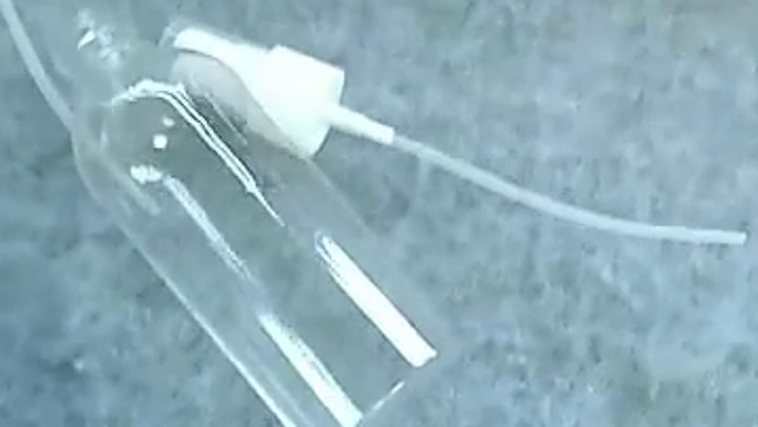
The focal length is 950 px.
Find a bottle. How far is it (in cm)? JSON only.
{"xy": [241, 225], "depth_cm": 23.2}
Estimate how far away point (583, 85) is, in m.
0.270
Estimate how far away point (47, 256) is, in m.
0.218
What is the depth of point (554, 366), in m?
0.243
